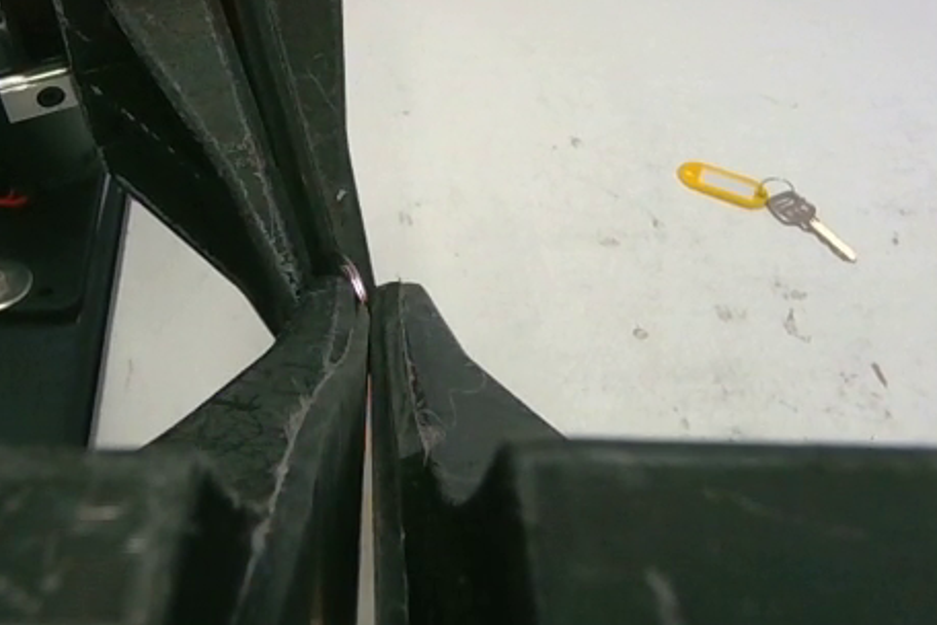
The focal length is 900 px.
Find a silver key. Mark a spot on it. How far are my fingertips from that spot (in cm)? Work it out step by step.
Where the fingertips would meet: at (368, 303), depth ≈ 14.9 cm
Silver key: at (788, 206), depth ≈ 48.4 cm
Forward = object depth - fingertip depth = 48.4 - 14.9 = 33.5 cm
Right of the fingertips ≈ 22.2 cm
Down from the fingertips ≈ -1.1 cm
Straight-line distance = sqrt(forward^2 + right^2 + down^2) = sqrt(33.5^2 + 22.2^2 + (-1.1)^2) = 40.2 cm
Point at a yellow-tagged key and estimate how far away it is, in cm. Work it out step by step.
Position in the image: (709, 179)
Opposite edges: (678, 170), (764, 199)
Apparent span = sqrt((764 - 678)^2 + (199 - 170)^2) = 91 px
Actual span ≈ 4.8 cm
Depth = focal length * actual span / apparent span = 900 * 4.8 / 91 = 47.5 cm
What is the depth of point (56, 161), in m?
0.427
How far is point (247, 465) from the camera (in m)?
0.074
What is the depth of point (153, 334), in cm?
39.4
